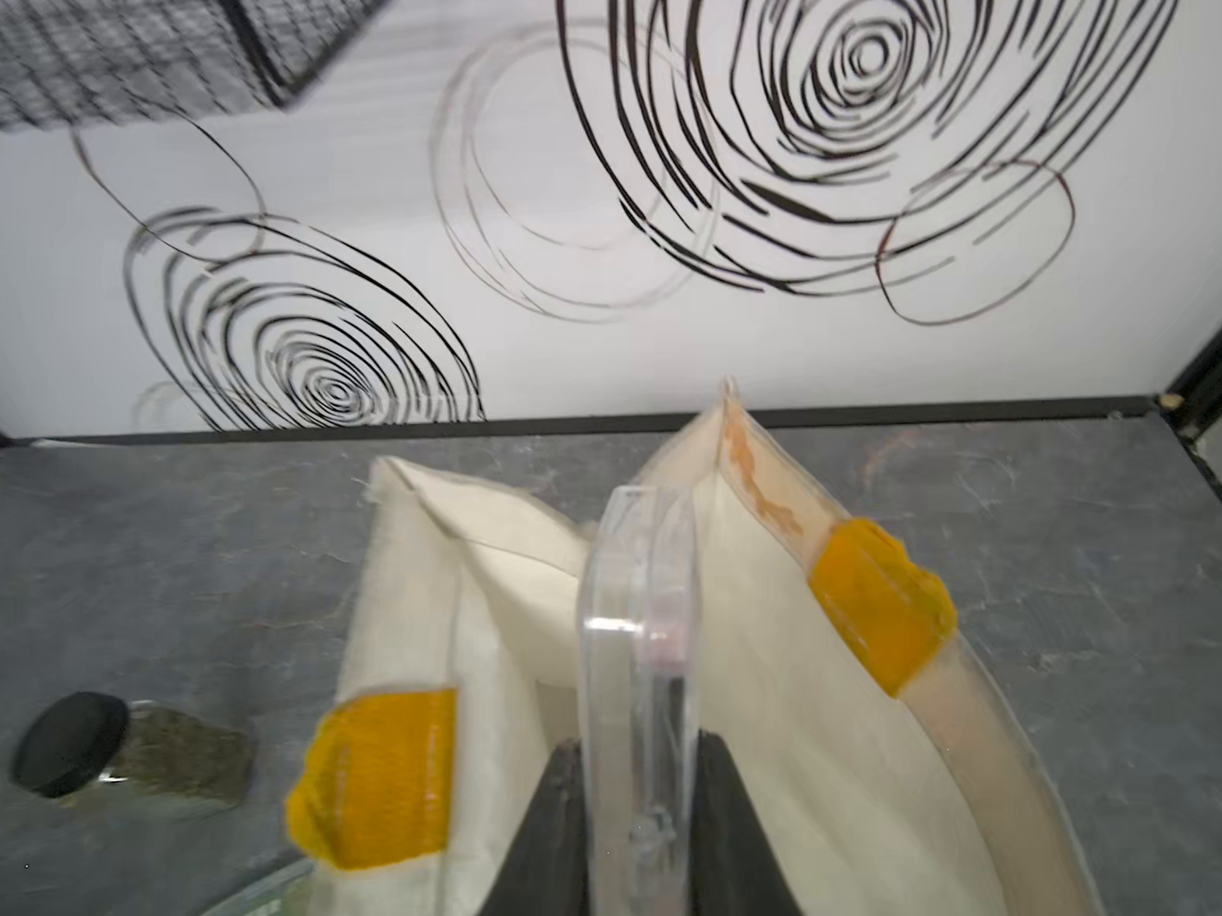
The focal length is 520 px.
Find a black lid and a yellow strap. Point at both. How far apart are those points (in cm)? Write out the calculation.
Black lid: at (69, 745), depth ~ 25.1 cm
Yellow strap: at (370, 801), depth ~ 13.3 cm
Difference in the image plane ~ 21.0 cm
Depth difference = 25.1 - 13.3 = 11.8 cm
Straight-line distance = sqrt(difference in the image plane**2 + depth difference**2) = sqrt(21.0**2 + 11.8**2) = 24.1 cm
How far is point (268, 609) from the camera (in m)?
0.404
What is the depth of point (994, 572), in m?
0.355
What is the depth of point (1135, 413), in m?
0.434
